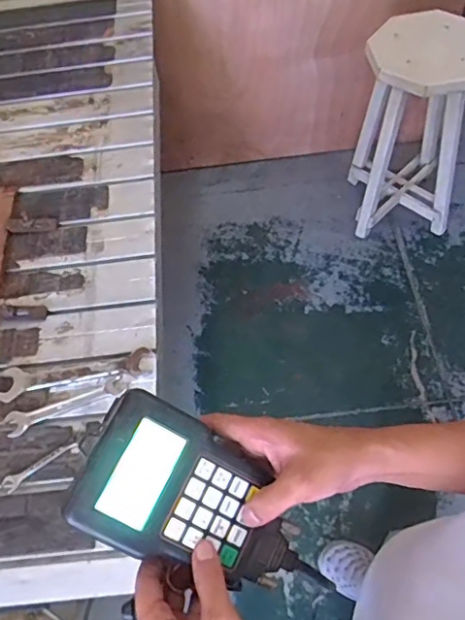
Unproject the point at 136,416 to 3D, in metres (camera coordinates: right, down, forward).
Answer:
(-0.072, 0.080, 0.414)

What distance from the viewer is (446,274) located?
1.80 metres

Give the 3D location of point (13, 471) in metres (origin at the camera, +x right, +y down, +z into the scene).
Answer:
(-0.329, 0.241, 0.824)

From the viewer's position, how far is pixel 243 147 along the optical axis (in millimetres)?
2089

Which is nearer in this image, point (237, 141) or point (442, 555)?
point (442, 555)

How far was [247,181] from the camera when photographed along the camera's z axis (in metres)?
2.05

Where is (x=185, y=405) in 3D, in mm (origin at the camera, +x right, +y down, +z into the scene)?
(-138, 280, 1626)

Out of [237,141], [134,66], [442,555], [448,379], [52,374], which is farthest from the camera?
[237,141]

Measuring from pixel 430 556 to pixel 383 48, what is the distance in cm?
132.5

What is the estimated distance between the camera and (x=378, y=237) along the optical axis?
6.223 feet

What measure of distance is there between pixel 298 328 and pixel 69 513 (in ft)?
4.59

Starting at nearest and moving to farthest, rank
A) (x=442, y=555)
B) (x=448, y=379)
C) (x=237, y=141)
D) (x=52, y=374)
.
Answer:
(x=442, y=555) < (x=52, y=374) < (x=448, y=379) < (x=237, y=141)

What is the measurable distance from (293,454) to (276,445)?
0.02 meters

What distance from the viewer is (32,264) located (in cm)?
101.9

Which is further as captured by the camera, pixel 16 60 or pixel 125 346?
pixel 16 60

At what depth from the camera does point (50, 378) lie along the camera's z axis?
889mm

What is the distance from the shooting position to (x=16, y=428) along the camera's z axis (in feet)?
2.81

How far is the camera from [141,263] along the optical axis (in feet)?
3.28

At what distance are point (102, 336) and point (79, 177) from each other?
1.297 feet

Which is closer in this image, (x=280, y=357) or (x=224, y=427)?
(x=224, y=427)

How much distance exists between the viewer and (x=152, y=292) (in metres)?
0.97

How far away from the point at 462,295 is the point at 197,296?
85.3cm

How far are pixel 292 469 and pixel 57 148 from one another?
0.98 m
